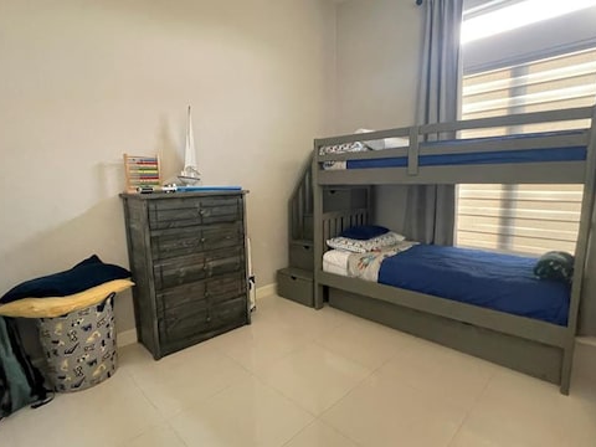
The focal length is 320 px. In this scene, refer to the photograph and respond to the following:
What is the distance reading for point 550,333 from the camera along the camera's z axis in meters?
1.80

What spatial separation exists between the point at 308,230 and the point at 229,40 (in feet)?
6.20

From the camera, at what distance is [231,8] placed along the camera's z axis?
2766 mm

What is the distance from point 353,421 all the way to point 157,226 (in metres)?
1.64

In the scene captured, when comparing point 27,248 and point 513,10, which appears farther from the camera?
point 513,10

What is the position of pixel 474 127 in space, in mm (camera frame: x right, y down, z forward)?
(1106, -600, 1986)

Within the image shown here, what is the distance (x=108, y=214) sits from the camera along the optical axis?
2.29 m

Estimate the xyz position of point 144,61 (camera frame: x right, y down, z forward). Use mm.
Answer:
(-1104, -1169, 2340)

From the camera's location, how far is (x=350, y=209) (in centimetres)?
332

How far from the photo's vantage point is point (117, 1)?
7.18 ft

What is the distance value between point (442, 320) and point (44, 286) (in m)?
2.52

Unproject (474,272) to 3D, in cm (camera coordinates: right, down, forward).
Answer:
(120, 33, 216)

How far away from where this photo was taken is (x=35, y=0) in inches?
75.1

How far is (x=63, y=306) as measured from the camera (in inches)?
69.7

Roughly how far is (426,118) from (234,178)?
6.01 ft

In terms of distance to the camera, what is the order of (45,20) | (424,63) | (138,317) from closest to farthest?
(45,20) < (138,317) < (424,63)

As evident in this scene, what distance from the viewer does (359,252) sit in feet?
9.13

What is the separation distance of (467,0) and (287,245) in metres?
2.72

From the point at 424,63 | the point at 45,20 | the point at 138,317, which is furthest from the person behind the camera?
the point at 424,63

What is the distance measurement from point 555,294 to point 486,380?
0.64m

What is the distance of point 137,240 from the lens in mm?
2248

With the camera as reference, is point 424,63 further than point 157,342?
Yes
